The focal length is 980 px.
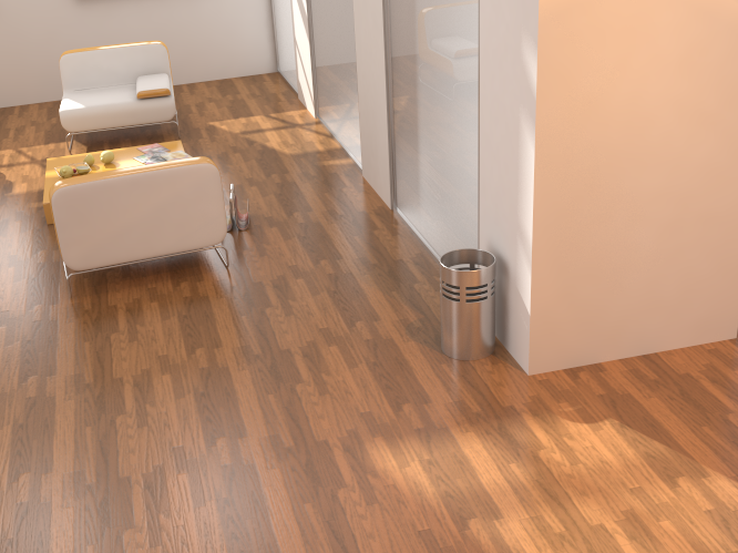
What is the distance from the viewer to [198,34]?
9471 millimetres

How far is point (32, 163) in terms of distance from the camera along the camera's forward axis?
24.9ft

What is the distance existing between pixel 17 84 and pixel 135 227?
4.74 metres

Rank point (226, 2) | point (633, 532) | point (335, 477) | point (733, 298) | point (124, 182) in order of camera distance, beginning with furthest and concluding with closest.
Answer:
point (226, 2)
point (124, 182)
point (733, 298)
point (335, 477)
point (633, 532)

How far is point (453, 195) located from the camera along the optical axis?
16.6ft

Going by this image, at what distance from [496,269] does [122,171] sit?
6.75 feet

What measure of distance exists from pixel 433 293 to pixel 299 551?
206 centimetres

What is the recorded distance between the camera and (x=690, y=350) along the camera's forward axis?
4499 mm

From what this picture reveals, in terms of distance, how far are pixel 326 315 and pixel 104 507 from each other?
5.57 ft

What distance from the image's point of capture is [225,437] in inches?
159

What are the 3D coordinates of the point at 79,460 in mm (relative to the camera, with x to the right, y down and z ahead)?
(-1182, 750, 3917)

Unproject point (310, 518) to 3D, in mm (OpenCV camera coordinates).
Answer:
(-211, 877, 3535)

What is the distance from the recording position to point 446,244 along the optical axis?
5.31 meters

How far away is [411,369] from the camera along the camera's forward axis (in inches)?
175

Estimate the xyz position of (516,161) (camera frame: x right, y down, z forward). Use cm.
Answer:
(61, -47, 412)

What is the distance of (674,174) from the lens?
4.14 m

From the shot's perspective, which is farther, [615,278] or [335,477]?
[615,278]

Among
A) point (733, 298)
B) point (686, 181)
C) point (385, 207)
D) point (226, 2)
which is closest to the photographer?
point (686, 181)

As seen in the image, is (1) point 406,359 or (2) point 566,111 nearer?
(2) point 566,111

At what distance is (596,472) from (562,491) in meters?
0.18

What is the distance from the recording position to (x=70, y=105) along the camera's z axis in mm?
7724

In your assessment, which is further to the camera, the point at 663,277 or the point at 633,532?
the point at 663,277

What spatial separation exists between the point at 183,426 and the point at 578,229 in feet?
6.05
